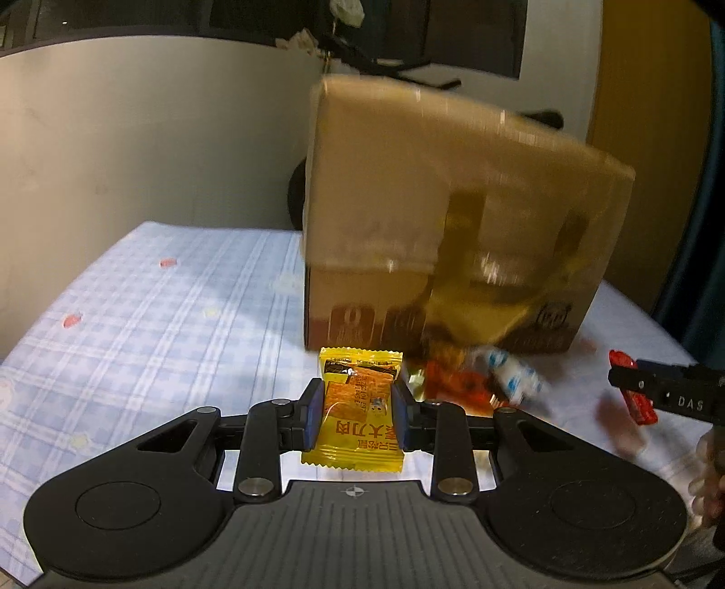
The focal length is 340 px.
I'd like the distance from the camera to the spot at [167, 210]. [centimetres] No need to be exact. 105 centimetres
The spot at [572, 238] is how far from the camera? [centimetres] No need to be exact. 25 centimetres
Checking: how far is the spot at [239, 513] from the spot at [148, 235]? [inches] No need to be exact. 23 inches
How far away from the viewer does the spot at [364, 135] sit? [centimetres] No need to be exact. 20 centimetres
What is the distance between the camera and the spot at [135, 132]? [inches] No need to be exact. 32 inches
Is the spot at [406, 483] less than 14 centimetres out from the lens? yes
